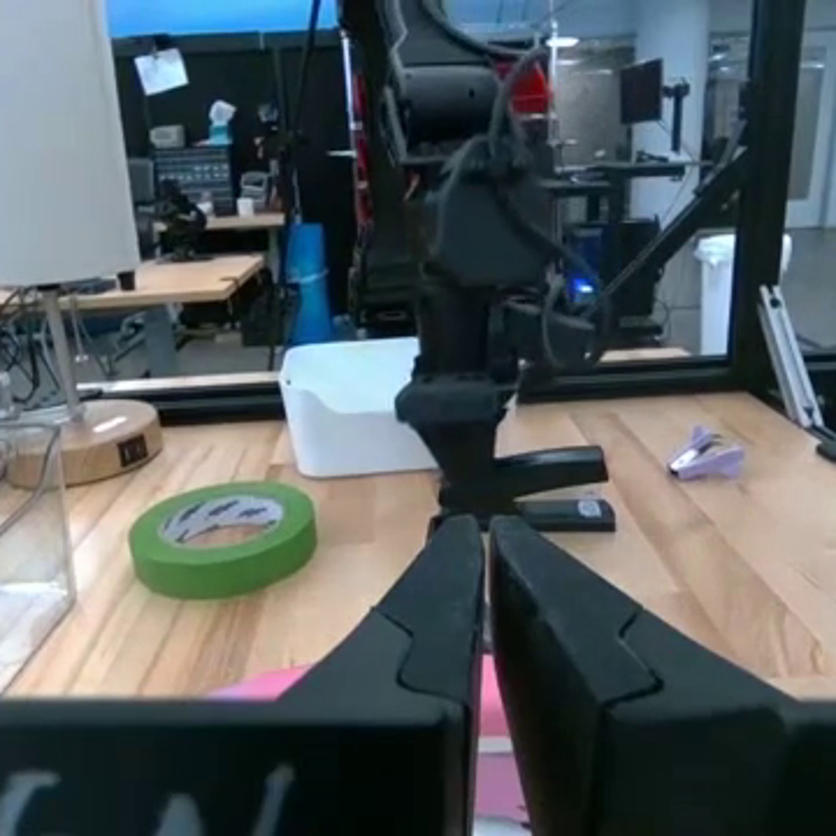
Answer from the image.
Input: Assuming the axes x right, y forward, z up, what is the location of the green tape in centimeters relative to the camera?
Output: -14.1, 45.0, -8.6
